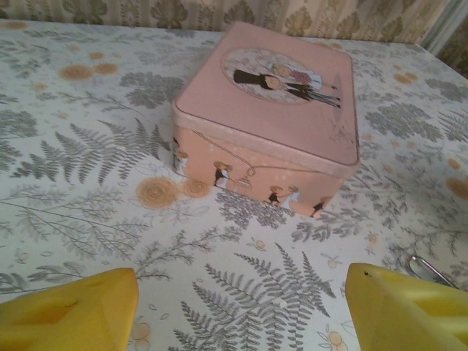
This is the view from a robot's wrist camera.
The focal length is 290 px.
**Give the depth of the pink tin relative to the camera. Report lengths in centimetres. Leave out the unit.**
25.8

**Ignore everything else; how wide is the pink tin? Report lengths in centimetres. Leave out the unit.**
17.4

